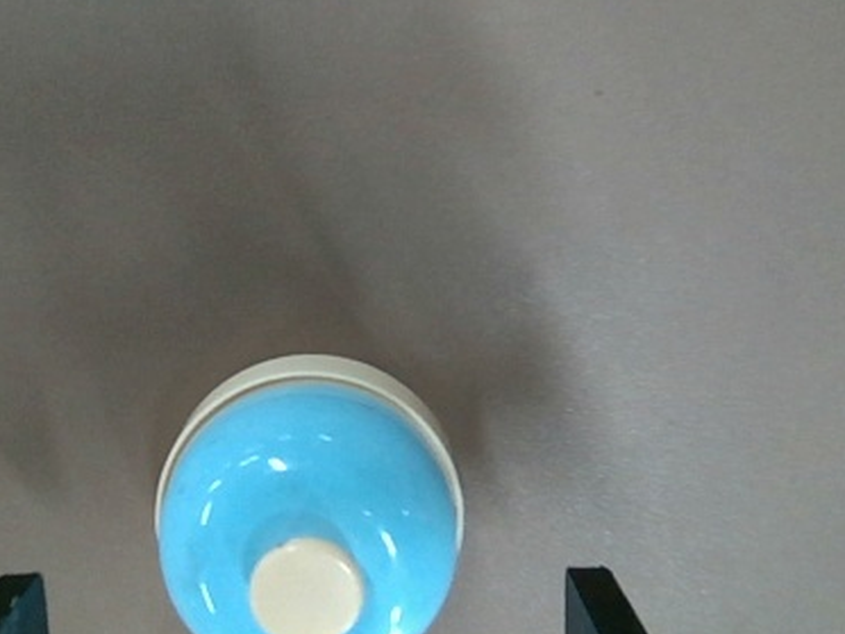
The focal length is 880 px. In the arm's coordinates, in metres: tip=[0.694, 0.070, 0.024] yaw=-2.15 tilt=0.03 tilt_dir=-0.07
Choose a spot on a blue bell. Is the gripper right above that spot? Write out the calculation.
Blue bell: at (310, 521)
Going straight down, the gripper lands at: (306, 585)
Gap right in the picture ~ 0.002 m
Gap up in the picture ~ 0.016 m
Picture right, in the arm's axes = (cos(yaw), sin(yaw)) = (cos(-2.15), sin(-2.15)) = (-0.547, -0.837)
Picture up, in the arm's axes = (-sin(yaw), cos(yaw)) = (0.837, -0.547)
Move = gap right * picture right + gap up * picture up = 0.002 * (-0.547, -0.837) + 0.016 * (0.837, -0.547) = (0.012, -0.010) m
New position = tip + move = (0.694, 0.070) + (0.012, -0.010) = (0.706, 0.060) m
Distance to move = sqrt(0.012**2 + (-0.010)**2) = 0.016 m
Lined up (within 0.02 m)? 0.016 < 0.02, so yes
